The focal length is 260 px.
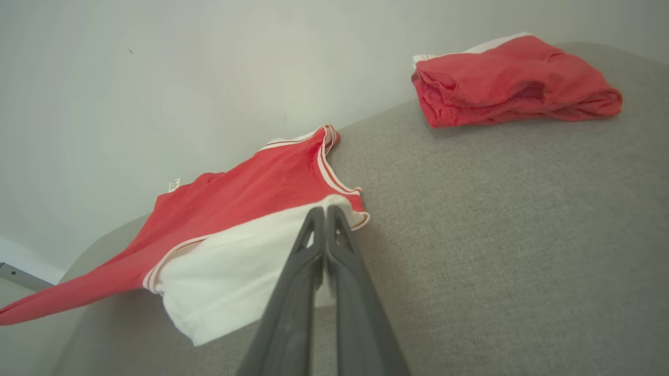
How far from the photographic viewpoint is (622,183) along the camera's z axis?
0.177 meters

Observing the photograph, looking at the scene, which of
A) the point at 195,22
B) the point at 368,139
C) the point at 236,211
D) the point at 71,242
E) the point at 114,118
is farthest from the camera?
the point at 71,242

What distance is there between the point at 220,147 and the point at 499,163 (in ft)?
1.890

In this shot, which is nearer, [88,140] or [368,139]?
[368,139]

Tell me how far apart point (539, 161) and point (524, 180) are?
2.6 cm

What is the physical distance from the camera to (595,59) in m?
0.293

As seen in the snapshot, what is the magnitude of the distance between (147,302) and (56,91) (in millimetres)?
562

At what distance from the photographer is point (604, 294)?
0.463 feet

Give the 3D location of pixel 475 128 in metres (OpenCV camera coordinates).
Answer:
(0.150, -0.084, 0.270)

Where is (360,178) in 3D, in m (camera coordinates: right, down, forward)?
(0.029, -0.033, 0.288)

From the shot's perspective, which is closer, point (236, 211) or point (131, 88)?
point (236, 211)

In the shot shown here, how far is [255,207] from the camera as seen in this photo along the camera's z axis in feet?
0.868

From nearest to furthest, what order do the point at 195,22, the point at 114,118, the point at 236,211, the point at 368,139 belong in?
the point at 236,211 < the point at 368,139 < the point at 195,22 < the point at 114,118

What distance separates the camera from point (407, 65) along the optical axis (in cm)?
50.1

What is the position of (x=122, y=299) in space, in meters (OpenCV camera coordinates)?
(-0.267, 0.116, 0.311)

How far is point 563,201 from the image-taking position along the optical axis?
0.608ft

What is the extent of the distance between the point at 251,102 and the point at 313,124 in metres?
0.140

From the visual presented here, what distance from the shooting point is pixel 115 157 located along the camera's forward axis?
618 mm

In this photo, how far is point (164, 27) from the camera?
0.445m

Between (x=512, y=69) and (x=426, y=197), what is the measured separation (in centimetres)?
13.7

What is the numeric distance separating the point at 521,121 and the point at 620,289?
0.583 feet

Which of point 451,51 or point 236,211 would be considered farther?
point 451,51

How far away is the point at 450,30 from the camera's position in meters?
0.463
